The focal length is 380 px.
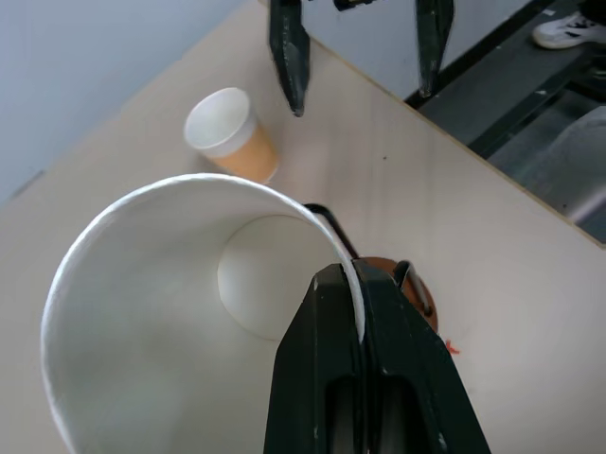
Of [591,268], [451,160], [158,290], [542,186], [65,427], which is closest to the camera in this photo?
[65,427]

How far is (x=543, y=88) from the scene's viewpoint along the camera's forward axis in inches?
38.72

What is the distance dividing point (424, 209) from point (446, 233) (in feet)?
0.093

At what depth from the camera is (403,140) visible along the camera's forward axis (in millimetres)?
355

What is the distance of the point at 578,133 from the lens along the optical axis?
369 millimetres

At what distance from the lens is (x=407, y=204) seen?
328mm

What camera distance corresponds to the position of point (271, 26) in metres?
0.174

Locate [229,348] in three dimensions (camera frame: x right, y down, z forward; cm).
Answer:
(-2.7, 4.5, 13.8)

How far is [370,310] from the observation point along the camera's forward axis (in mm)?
69

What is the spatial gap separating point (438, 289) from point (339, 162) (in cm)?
15.6

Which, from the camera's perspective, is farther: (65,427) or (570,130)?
(570,130)

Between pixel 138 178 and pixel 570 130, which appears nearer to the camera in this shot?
pixel 570 130

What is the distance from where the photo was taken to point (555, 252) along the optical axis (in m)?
0.274

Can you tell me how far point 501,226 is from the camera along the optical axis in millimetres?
293

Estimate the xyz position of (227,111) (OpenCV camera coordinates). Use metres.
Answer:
(-0.069, -0.108, 0.341)

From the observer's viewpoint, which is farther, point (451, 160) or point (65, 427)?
point (451, 160)

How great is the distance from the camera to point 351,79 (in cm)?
40.6

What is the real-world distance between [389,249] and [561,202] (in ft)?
0.699

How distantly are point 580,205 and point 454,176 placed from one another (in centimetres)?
16.1

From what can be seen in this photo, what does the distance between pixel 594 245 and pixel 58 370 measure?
0.325 meters

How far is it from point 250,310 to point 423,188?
23.0cm

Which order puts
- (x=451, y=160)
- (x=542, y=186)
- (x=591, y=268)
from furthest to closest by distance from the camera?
(x=542, y=186) > (x=451, y=160) > (x=591, y=268)

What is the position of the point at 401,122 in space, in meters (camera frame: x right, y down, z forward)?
(0.096, -0.104, 0.363)
